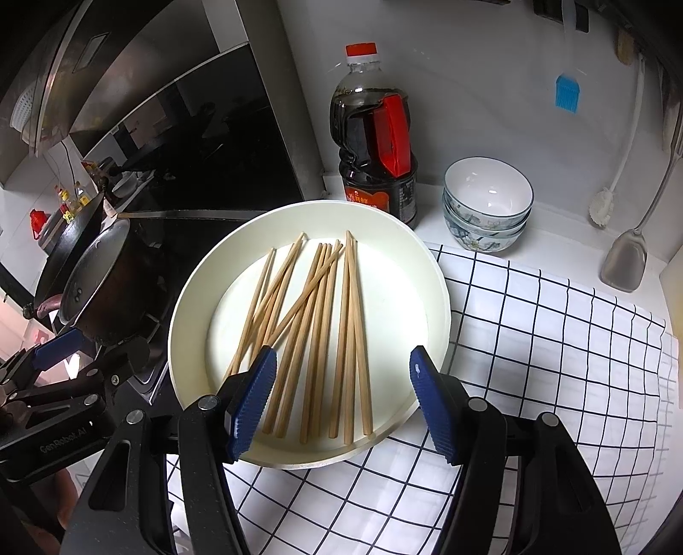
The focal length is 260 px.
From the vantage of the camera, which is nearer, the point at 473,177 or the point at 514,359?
the point at 514,359

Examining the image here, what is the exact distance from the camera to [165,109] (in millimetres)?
280

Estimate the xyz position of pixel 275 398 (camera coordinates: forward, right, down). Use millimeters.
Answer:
(242, -67, 108)

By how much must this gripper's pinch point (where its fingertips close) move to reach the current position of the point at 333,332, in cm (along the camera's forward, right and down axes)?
(14.7, -1.1, 0.7)

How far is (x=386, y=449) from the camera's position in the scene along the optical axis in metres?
0.220

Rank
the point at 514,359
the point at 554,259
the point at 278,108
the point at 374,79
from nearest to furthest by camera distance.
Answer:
the point at 374,79
the point at 514,359
the point at 278,108
the point at 554,259

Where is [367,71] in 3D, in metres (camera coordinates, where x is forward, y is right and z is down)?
(0.199, 0.026, -0.227)

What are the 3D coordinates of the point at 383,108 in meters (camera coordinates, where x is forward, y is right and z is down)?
(0.213, 0.041, -0.182)

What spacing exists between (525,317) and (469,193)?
0.166 metres

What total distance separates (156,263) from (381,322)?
35.0 centimetres

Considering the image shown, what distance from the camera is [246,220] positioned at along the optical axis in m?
0.462

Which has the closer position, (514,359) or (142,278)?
(514,359)

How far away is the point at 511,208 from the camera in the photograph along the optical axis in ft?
0.816

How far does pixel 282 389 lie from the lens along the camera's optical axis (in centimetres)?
24.9

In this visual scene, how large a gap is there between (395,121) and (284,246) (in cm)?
21.8

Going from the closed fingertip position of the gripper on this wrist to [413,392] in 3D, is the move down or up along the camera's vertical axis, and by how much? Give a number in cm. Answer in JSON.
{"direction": "down", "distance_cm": 5.3}

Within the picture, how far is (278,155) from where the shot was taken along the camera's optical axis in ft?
1.066

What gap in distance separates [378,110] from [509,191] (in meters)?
0.187

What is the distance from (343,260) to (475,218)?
16.8cm

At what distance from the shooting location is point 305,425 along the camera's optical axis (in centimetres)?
22.3

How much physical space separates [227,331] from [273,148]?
0.830 ft

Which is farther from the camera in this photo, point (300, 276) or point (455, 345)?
point (300, 276)

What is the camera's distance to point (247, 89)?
0.239 meters

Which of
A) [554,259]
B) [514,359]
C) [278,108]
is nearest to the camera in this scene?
[514,359]

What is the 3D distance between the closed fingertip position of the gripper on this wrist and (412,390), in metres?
0.130

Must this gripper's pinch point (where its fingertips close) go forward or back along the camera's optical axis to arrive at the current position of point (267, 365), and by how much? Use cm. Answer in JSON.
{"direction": "back", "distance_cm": 2.2}

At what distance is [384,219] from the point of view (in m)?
0.281
